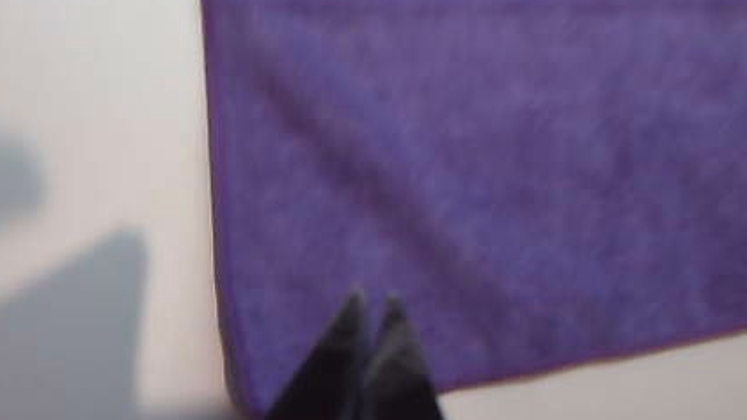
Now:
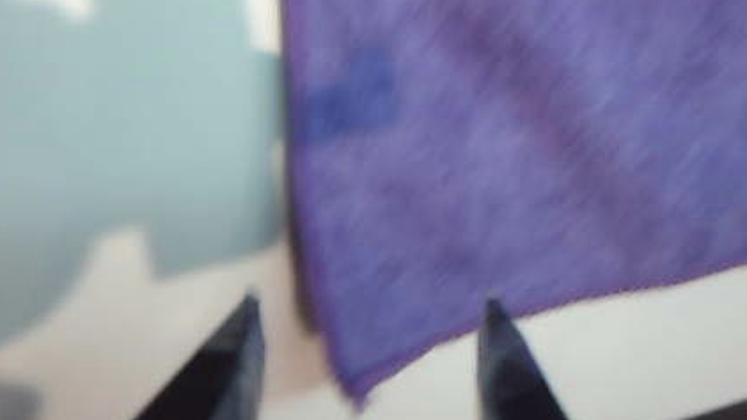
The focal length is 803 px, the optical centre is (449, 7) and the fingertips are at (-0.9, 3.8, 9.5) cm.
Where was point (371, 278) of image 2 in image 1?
[280, 352]
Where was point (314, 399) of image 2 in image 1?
out of view
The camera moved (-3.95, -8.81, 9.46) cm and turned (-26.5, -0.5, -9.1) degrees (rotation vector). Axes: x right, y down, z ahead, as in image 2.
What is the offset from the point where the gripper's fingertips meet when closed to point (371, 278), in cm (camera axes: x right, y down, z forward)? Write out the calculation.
Same point in image 1: (280, 352)
Lens distortion: small
With the camera's turn undone = (280, 352) rotated by (26.5, 0.5, 9.1) degrees = (279, -65)
Disparity in y = -65 - 278 = -343 px
Pixels from centre = -65 - 7 = -72 px
Depth = (focal length × move down - pixels from centre × move ahead) / disparity = (803 × (-8.81) - (-72) × 9.46) / (-343) = (-7074.43 - (-681.12)) / (-343) = -6393.31 / (-343) = 18.6 cm
Right of the camera = (x - centre x) × depth / focal length = (371 - 449) × 18.6 / 803 = -1.8 cm
Down from the camera = (y - centre y) × depth / focal length = (278 - 7) × 18.6 / 803 = 6.3 cm
From the fingertips = (right, down, depth) - fingertips = (-1.8, 6.3, 18.6) - (-0.9, 3.8, 9.5) = (-0.9, 2.5, 9.1) cm
Would the fingertips close on that exact spot? no
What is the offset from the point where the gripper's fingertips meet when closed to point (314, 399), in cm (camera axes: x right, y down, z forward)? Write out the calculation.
Same point in image 1: out of view, so can't triangulate
Estimated depth ≈ 18.6 cm
Right of the camera = (x - centre x) × depth / focal length = (314 - 449) × 18.6 / 803 = -3.1 cm
Down from the camera = (y - centre y) × depth / focal length = (399 - 7) × 18.6 / 803 = 9.1 cm
From the fingertips = (right, down, depth) - fingertips = (-3.1, 9.1, 18.6) - (-0.9, 3.8, 9.5) = (-2.2, 5.3, 9.1) cm
Would the fingertips close on that exact spot? no
